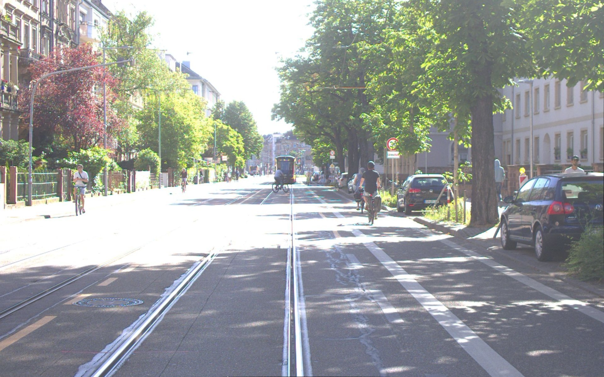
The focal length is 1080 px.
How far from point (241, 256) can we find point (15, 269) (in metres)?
4.06

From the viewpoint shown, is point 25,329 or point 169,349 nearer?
point 169,349

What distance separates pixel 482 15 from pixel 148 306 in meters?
16.2

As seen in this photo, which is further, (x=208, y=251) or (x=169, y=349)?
(x=208, y=251)

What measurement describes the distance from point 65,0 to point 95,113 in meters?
20.2

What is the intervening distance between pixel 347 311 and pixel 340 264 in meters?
5.56

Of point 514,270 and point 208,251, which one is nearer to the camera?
point 514,270

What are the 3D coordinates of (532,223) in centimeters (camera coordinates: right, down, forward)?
(417, 70, 1933)

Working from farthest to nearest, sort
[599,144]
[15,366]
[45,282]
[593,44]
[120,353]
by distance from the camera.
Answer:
1. [599,144]
2. [593,44]
3. [45,282]
4. [120,353]
5. [15,366]

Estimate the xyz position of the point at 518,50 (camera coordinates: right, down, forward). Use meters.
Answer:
(5.07, -3.09, 25.00)

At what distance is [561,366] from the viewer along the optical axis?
339 inches

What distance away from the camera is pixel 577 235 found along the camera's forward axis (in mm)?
17617

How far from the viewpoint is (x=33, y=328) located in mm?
10040

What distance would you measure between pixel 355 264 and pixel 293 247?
3.01 metres

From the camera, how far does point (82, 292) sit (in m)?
13.0

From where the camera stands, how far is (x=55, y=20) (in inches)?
2955

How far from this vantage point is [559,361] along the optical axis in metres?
8.82

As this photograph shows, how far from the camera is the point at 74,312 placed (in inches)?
438

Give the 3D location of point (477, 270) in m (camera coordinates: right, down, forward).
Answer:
(2.77, 1.33, 16.82)

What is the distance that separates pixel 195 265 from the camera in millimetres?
16654

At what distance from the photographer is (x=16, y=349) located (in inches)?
354

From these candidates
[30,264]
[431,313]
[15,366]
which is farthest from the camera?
[30,264]

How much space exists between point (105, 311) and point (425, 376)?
14.4ft
